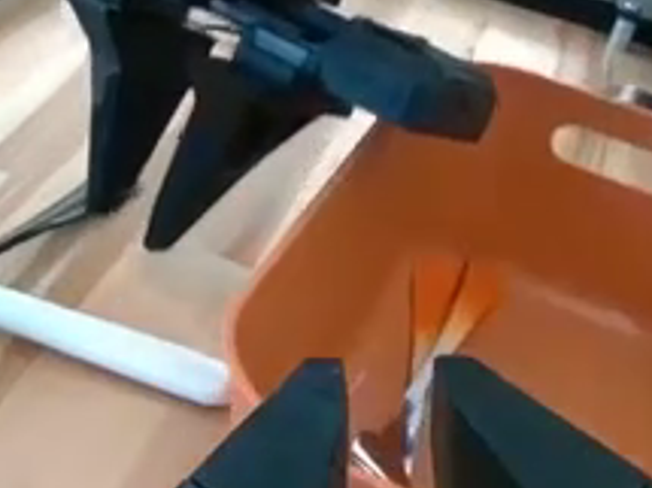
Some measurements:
Please tell me the depth of the spot at pixel x=650, y=219 as seen from the camera. Measure in meters. Reply in plain English.
0.334 m from the camera.
Roughly how far is the spot at pixel x=650, y=219 from the spot at pixel x=310, y=380 in the actual scene? Measure in meters. Reply in plain English.
Looks like 0.262 m.
farther from camera: the spot at pixel x=92, y=228 than the spot at pixel x=225, y=474? (yes/no)
Yes.
For the spot at pixel x=329, y=74 and the spot at pixel x=544, y=131, which is farther from the camera? Reply in plain English.
The spot at pixel x=544, y=131, it's more distant.
Not the pixel distance, the real one: how far is the spot at pixel x=225, y=474 from the spot at pixel x=544, y=131? Measure in meters. Reply in plain English.
About 0.276 m apart.
Is the spot at pixel x=614, y=356 more distant from the camera than 0.16 m? (yes/no)
Yes.
Camera-to-spot at pixel x=310, y=380 range? Measure in meters. Reply in plain English.
I'd estimate 0.098 m.
